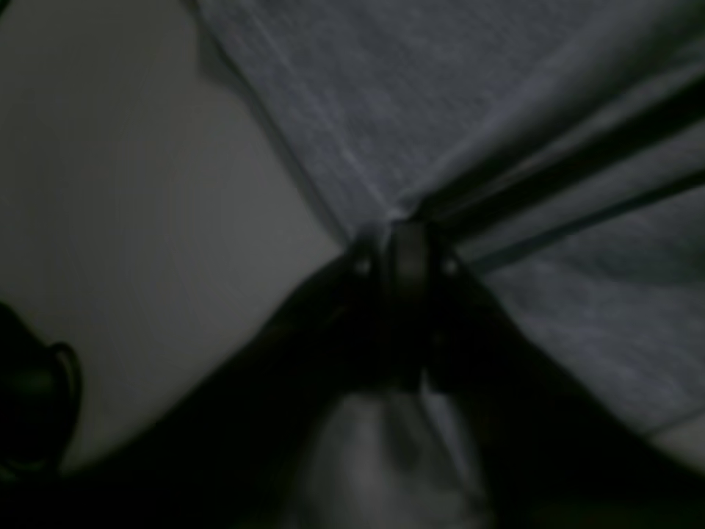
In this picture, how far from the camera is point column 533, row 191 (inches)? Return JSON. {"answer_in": 4.8}
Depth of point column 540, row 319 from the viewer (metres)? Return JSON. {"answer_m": 0.122}
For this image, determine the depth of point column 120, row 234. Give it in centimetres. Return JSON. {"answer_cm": 22.8}
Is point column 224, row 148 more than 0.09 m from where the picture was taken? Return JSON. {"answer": true}
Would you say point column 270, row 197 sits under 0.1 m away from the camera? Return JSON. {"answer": false}
